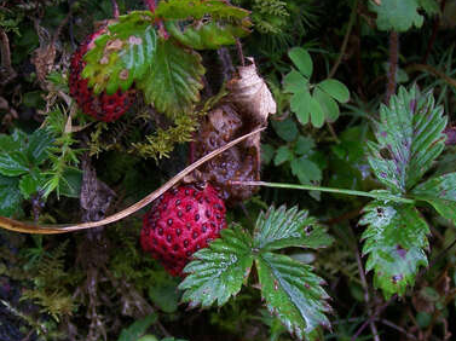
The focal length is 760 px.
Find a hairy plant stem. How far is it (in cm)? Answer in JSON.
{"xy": [310, 188], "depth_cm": 12.6}
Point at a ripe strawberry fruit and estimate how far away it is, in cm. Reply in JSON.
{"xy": [86, 93], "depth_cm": 12.1}
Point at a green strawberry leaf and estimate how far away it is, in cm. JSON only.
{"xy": [271, 270], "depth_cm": 12.4}
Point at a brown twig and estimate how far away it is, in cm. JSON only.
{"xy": [371, 323], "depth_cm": 15.3}
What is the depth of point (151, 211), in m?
0.126
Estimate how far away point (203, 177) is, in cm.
12.9
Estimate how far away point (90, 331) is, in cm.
13.9
